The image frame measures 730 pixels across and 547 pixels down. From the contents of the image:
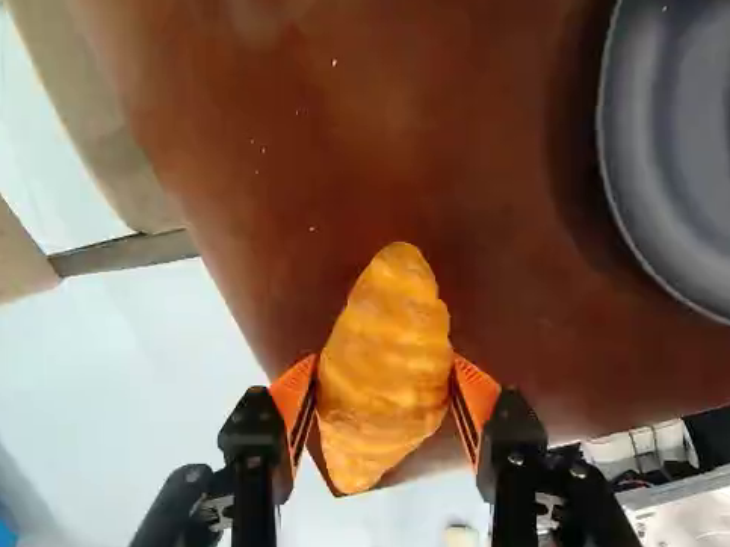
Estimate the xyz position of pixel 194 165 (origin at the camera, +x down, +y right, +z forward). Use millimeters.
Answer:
(-63, -100, 226)

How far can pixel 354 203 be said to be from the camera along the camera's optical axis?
0.716 feet

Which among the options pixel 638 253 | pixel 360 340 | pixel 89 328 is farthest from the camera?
pixel 89 328

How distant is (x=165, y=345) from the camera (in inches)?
45.29

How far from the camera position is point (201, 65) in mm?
212

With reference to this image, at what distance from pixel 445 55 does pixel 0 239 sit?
1.519 feet

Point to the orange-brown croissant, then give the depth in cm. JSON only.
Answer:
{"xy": [389, 345], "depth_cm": 15.6}

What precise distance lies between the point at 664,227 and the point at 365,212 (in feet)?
0.537

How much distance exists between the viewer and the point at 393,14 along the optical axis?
193 mm

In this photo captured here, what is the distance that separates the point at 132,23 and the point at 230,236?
0.390 ft

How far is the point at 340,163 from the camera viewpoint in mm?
214

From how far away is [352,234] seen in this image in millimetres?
223

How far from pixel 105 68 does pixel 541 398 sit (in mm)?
331

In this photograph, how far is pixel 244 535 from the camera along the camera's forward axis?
95 mm

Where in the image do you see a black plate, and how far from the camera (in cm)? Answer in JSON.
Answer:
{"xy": [671, 224], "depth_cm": 18.8}

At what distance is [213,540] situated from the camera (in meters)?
0.112

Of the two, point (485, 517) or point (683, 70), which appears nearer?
point (683, 70)

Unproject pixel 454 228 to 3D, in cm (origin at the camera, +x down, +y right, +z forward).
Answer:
(-2.6, 5.3, 21.4)

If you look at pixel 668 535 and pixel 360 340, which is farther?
pixel 668 535
